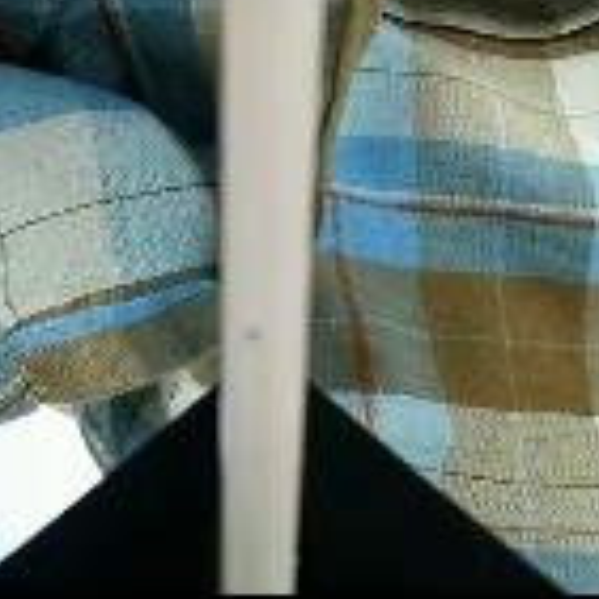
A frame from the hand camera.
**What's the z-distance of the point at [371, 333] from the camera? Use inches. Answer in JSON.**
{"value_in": 12.9}

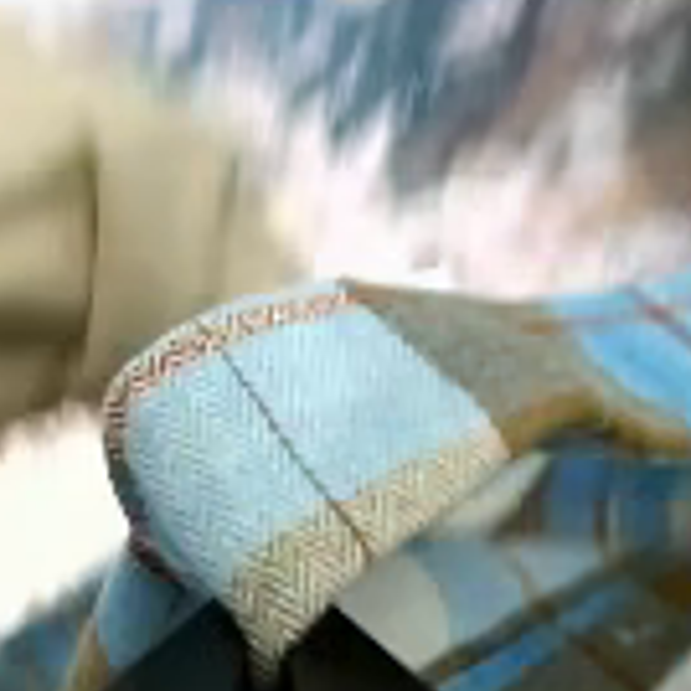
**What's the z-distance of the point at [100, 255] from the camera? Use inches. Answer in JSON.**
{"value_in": 19.3}

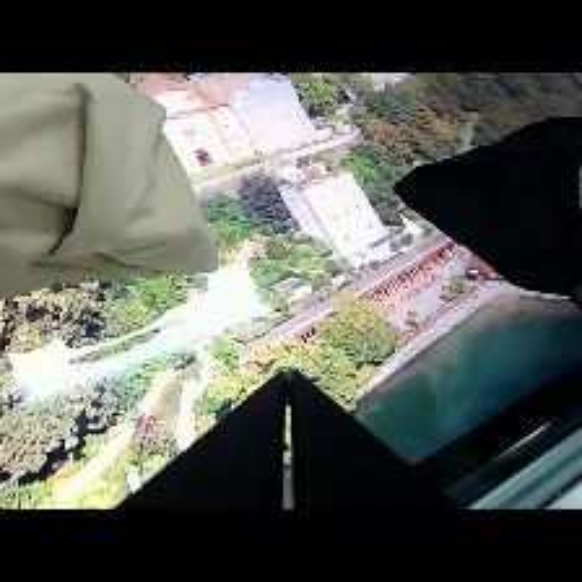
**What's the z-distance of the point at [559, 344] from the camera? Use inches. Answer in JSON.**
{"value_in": 28.4}

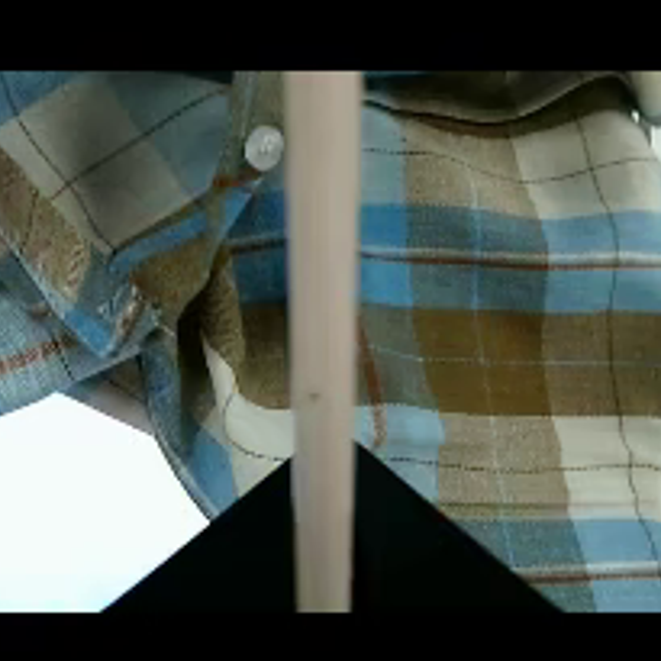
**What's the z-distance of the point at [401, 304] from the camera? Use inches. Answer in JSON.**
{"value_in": 12.9}

